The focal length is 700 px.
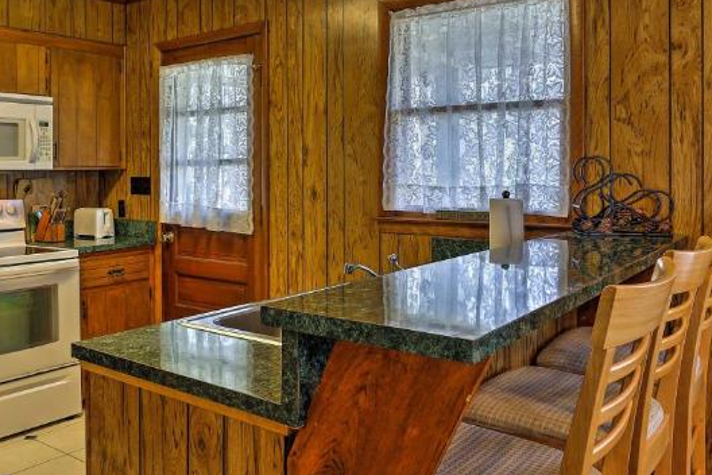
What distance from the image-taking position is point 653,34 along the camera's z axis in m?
2.67

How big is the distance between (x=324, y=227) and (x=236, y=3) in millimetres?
1366

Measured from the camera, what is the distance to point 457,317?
3.79 feet

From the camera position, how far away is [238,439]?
1.34 meters

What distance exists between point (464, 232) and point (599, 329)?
1998mm

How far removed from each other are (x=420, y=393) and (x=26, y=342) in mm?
2970

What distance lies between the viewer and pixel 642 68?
2694mm

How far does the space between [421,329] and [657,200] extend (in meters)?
1.93

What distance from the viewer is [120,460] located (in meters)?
1.54

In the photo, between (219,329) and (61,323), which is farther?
(61,323)

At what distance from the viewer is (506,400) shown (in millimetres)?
1762

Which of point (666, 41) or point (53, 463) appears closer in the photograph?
point (666, 41)

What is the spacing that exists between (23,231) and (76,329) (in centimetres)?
76

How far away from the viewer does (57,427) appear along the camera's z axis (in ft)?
12.0

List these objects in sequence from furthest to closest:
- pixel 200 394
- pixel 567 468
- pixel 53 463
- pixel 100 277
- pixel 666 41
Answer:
pixel 100 277 > pixel 53 463 > pixel 666 41 > pixel 200 394 > pixel 567 468

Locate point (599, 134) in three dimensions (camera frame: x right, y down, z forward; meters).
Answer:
(0.92, -0.40, 2.80)

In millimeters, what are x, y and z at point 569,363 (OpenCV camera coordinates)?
(614, 366, 2133)

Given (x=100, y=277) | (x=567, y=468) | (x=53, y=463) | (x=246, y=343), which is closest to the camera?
(x=567, y=468)

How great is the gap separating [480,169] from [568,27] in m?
0.65

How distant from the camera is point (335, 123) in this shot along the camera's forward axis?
3481 mm

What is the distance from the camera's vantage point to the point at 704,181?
2601mm

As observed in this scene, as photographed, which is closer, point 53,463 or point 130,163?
point 53,463

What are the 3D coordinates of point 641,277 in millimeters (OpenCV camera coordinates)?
(948, 131, 2475)
